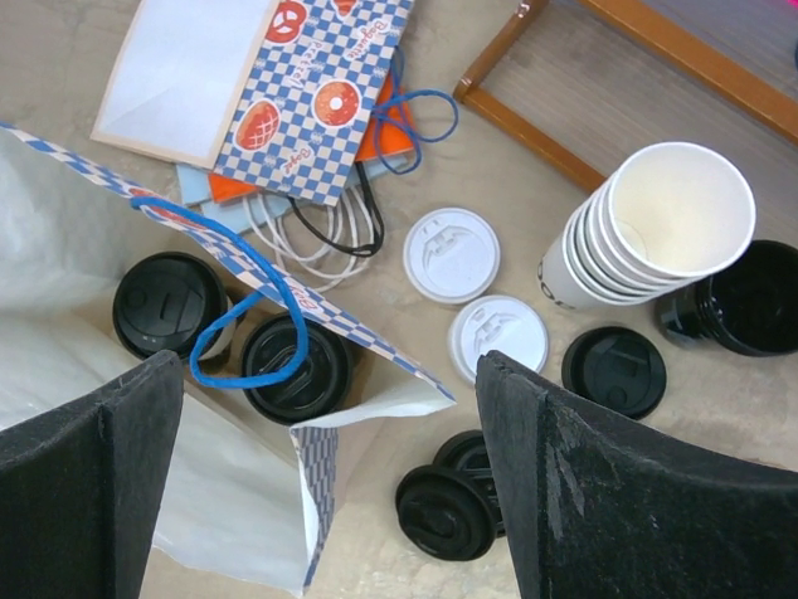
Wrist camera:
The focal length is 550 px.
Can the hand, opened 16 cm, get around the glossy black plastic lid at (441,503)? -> yes
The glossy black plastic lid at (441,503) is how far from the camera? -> 44.9 cm
